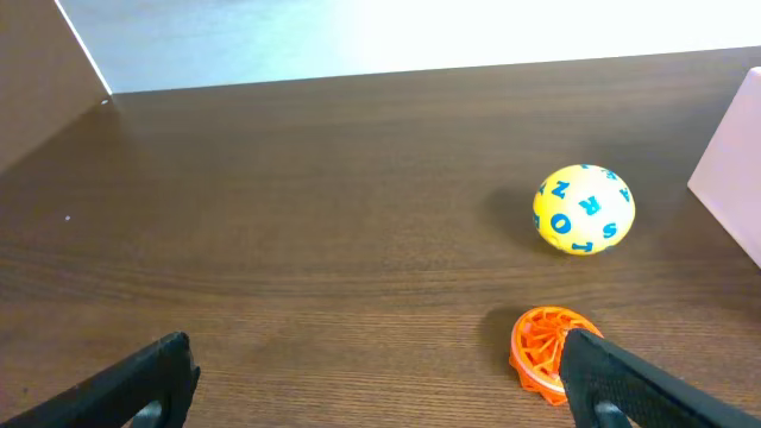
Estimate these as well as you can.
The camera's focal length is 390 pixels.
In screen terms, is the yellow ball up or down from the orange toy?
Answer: up
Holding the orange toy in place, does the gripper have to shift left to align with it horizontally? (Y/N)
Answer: N
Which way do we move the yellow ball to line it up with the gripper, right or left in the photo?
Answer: left
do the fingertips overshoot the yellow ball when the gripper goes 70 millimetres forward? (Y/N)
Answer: N
